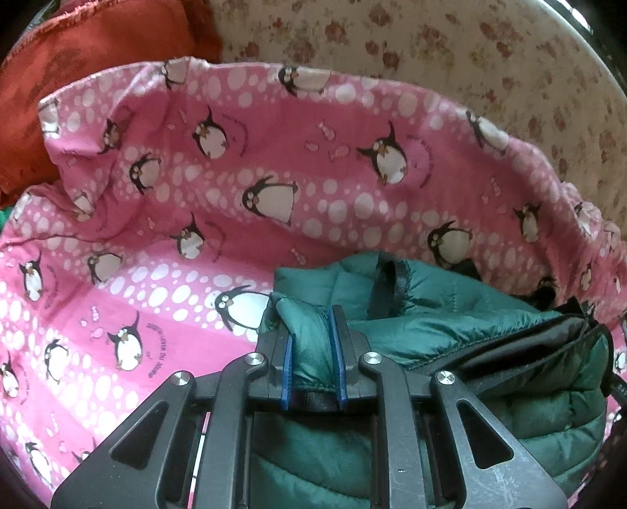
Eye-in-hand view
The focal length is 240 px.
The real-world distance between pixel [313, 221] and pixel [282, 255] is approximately 0.049 m.
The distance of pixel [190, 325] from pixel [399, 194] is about 0.225 m.
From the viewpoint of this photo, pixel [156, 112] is 0.196 m away.
